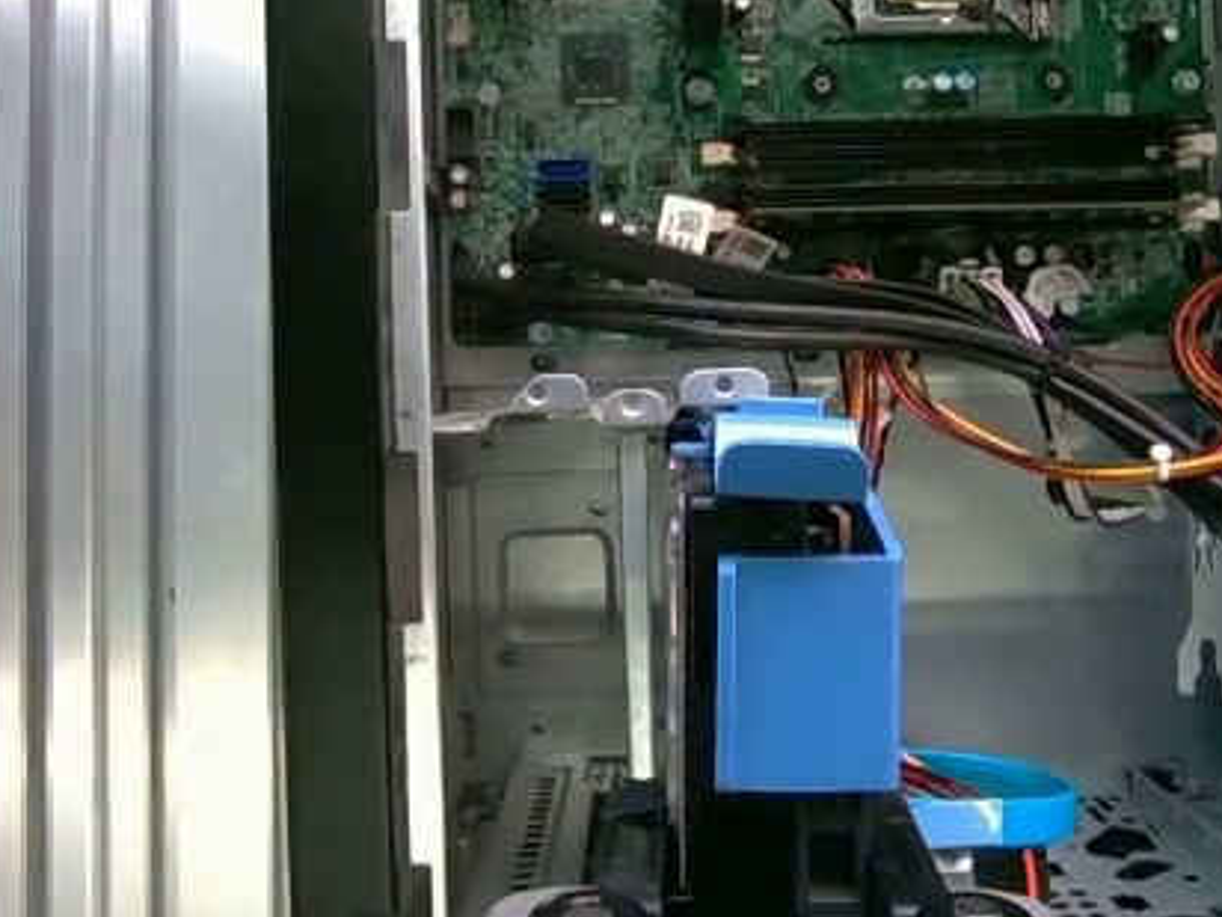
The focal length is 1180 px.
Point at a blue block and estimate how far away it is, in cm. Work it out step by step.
Position in the image: (808, 698)
Endpoints: (806, 794), (811, 556)
Size in the image = √((811 − 806)² + (794 − 556)²) = 238 px
Actual size ≈ 2.5 cm
Depth = focal length × actual size / size in the image = 1180 × 2.5 / 238 = 12.4 cm
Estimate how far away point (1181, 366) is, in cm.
33.6
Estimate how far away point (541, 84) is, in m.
0.367
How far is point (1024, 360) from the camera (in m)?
0.310
